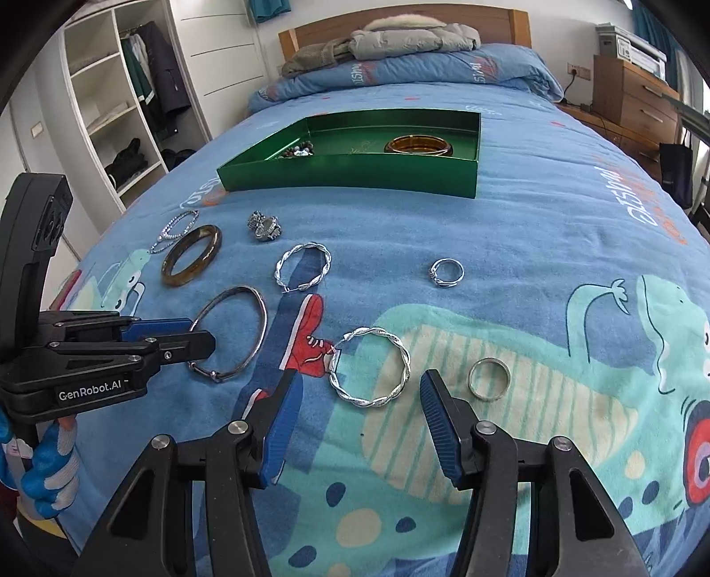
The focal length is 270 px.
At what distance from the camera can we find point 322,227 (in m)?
0.202

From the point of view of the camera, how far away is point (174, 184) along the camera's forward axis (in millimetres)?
472

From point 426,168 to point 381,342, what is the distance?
151mm

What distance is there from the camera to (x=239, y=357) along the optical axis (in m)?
0.145

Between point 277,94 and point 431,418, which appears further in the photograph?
point 277,94

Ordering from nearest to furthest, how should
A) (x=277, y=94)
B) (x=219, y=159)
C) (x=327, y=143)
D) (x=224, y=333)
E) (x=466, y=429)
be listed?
(x=466, y=429)
(x=224, y=333)
(x=327, y=143)
(x=219, y=159)
(x=277, y=94)

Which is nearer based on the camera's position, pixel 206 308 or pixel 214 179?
pixel 206 308

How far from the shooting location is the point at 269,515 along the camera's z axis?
0.090 metres

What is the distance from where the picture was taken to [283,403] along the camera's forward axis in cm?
9.0

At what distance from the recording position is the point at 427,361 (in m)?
0.126

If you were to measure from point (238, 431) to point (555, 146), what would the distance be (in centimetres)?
46.9

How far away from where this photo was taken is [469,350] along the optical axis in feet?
0.405

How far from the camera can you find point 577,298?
124 millimetres

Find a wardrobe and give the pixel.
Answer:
[115, 101]

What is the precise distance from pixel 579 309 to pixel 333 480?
155mm

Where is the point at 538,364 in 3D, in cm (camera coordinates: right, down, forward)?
(8.5, 3.0, 10.9)

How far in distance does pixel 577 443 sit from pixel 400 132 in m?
0.409

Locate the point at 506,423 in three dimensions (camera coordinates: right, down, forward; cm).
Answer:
(6.3, 5.2, 9.9)
